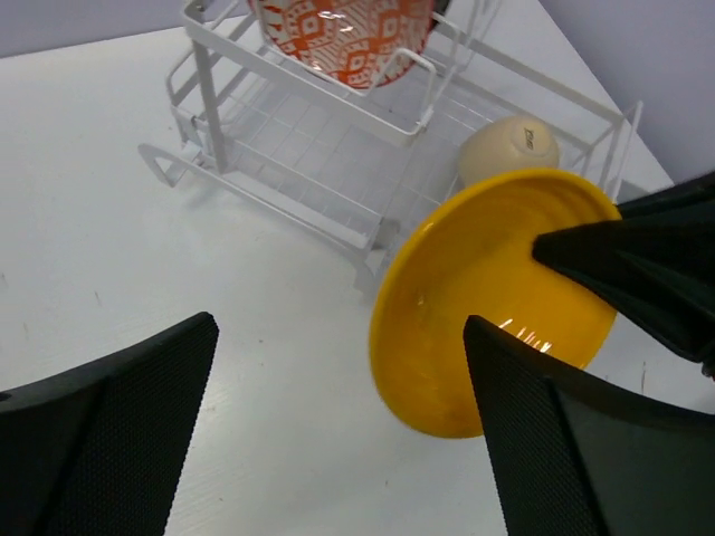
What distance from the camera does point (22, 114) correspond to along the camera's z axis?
469mm

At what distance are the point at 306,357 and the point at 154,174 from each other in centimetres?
25.8

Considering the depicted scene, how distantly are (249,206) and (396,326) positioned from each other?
33.3 centimetres

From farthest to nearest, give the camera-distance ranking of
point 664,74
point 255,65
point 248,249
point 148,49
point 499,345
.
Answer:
1. point 664,74
2. point 148,49
3. point 248,249
4. point 255,65
5. point 499,345

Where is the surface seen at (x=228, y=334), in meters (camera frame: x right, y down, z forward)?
(-0.125, 0.062, 0.428)

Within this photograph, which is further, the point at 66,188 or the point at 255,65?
the point at 66,188

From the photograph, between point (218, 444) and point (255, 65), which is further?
point (218, 444)

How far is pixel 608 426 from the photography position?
64 millimetres

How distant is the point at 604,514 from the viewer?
2.68 inches

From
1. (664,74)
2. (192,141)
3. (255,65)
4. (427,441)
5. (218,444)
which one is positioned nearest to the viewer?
(255,65)

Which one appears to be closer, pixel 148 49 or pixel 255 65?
pixel 255 65

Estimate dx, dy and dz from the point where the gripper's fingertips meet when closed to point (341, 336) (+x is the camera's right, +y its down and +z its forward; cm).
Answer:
(-0.9, 4.9, 29.7)

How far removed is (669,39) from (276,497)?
2.438 feet

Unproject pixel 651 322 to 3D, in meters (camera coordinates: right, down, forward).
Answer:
(0.125, 0.022, 0.183)

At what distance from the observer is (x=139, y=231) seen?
1.467 feet

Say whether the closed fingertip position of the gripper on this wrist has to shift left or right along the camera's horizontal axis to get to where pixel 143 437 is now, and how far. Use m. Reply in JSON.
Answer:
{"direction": "left", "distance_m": 0.043}

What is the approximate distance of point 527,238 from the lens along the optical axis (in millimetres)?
207

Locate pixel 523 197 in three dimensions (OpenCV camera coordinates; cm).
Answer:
(7.1, -3.1, 18.4)

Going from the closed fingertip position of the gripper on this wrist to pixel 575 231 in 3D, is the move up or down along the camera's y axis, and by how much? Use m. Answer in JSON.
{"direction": "up", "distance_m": 0.035}

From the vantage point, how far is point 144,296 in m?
0.426

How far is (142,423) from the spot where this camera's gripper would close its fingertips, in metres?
0.068

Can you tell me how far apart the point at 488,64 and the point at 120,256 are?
0.544 metres

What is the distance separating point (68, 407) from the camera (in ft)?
0.245

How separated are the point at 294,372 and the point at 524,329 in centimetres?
25.9

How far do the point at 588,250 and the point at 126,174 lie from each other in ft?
1.488

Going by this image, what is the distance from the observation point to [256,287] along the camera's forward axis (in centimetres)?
44.9

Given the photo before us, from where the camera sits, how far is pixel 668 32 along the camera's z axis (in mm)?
586
